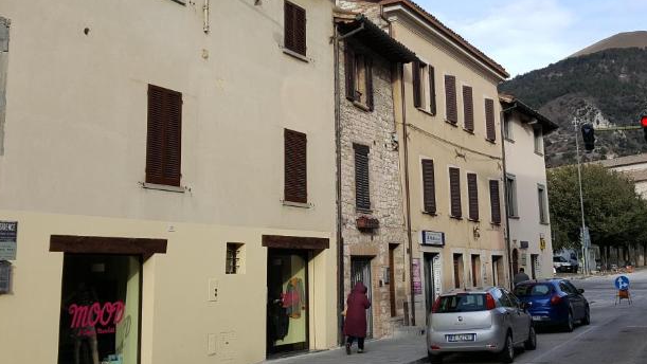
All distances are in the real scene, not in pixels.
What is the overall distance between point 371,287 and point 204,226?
7093 millimetres

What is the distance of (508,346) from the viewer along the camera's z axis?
629 inches

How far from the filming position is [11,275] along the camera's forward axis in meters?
11.3

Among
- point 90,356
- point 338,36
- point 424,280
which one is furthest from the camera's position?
point 424,280

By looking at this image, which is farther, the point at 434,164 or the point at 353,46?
the point at 434,164

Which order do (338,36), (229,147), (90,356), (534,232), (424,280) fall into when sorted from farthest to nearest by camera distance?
(534,232)
(424,280)
(338,36)
(229,147)
(90,356)

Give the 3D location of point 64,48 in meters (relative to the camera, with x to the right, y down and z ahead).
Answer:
(-4.17, -2.17, 12.51)

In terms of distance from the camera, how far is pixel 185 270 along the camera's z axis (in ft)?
47.8

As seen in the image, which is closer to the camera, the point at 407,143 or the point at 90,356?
the point at 90,356

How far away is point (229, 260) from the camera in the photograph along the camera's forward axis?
52.6ft

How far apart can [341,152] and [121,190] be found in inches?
300

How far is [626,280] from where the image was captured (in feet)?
101

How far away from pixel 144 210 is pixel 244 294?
3.27m

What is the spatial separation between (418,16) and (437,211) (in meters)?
6.31

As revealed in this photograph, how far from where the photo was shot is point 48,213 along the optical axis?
39.6ft

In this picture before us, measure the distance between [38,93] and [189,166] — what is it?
3.50 metres

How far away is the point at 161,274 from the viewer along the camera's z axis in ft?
46.0

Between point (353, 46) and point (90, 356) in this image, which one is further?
point (353, 46)

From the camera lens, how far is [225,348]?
50.6ft

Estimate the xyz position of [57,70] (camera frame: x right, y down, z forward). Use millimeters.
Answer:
(-4212, -1787, 12359)

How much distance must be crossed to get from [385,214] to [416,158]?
2.78 m

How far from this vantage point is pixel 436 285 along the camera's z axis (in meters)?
24.3

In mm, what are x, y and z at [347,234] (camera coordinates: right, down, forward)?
(647, 1355, 19780)
